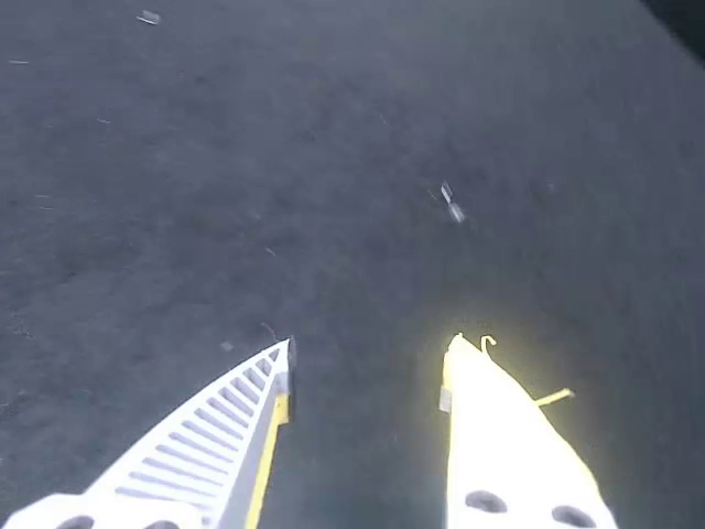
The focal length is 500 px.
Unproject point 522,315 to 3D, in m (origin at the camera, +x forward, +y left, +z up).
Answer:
(0.234, -0.085, -0.027)

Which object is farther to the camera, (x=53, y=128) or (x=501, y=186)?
(x=501, y=186)

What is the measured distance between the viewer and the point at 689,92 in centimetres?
30.6

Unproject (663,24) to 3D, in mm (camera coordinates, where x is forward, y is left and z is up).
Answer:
(319, -207, 149)

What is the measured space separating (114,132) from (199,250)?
2.60 inches

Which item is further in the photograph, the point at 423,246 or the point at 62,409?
the point at 423,246

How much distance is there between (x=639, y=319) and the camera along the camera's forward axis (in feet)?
0.811

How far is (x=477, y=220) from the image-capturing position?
24.6cm

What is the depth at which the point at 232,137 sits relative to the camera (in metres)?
0.232

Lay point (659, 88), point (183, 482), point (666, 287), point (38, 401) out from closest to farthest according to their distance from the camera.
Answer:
1. point (183, 482)
2. point (38, 401)
3. point (666, 287)
4. point (659, 88)

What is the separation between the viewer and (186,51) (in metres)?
0.241

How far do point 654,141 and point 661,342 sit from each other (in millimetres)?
118

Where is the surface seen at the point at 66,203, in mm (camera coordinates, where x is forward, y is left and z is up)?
(206, 111, 22)

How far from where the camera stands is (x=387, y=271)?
0.227 metres

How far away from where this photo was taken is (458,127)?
26.1 cm

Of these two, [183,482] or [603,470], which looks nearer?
[183,482]

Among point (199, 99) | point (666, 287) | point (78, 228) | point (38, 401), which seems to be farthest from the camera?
point (666, 287)

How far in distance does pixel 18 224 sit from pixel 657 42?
1.199ft

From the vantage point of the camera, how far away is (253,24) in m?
0.255

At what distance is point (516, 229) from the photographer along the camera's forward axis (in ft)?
0.815

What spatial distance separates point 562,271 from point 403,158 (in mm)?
95

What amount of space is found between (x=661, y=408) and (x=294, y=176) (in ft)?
0.663

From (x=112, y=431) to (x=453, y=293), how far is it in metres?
0.150
